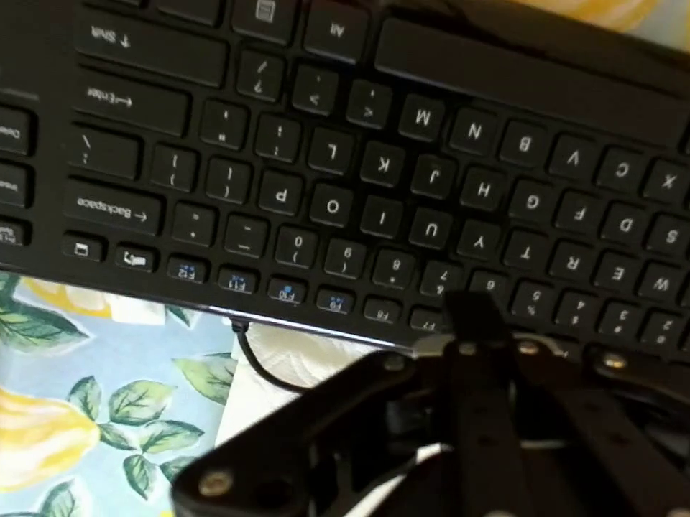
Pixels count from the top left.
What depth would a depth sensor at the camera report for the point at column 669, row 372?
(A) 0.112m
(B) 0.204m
A
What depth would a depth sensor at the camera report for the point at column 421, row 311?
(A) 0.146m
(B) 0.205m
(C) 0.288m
B
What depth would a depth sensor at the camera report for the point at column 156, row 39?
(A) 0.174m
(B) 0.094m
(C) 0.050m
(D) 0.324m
A
